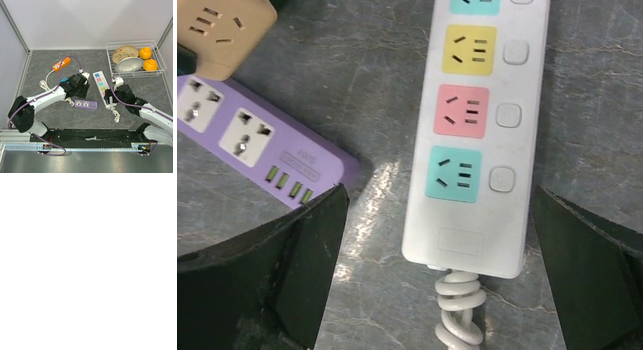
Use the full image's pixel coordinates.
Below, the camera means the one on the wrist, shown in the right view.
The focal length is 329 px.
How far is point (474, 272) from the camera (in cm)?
20.7
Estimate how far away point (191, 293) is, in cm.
5.9
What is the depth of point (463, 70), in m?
0.219
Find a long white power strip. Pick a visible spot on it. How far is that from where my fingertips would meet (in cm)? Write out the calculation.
Where the fingertips would meet: at (439, 195), depth ≈ 14.9 cm
Long white power strip: at (477, 107), depth ≈ 21.5 cm
Forward = object depth − fingertip depth = 21.5 − 14.9 = 6.6 cm
Right of the fingertips ≈ 2.4 cm
Down from the fingertips ≈ -4.8 cm
Straight-line distance = √(forward² + right² + down²) = √(6.6² + 2.4² + (-4.8)²) = 8.5 cm
